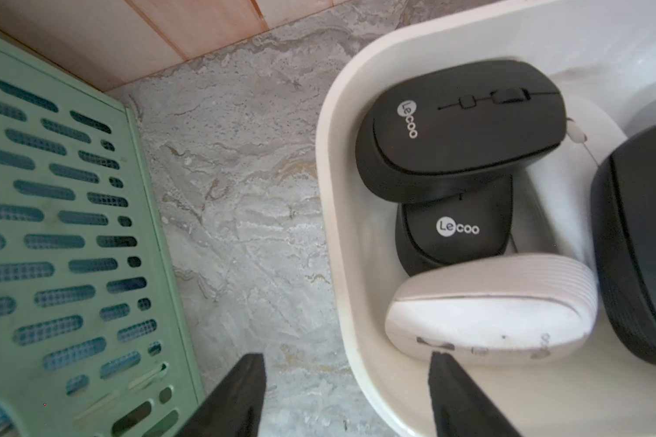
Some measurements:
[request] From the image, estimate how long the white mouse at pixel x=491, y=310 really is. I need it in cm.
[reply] Approximately 9.0 centimeters
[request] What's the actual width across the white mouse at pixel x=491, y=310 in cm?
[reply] Approximately 4.9 centimeters
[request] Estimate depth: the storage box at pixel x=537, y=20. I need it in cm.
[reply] Approximately 12.7 centimeters
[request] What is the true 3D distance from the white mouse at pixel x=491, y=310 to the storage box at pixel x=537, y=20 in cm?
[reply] Approximately 11.9 centimeters
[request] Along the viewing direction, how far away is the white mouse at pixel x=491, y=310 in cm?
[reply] Approximately 12.3 centimeters
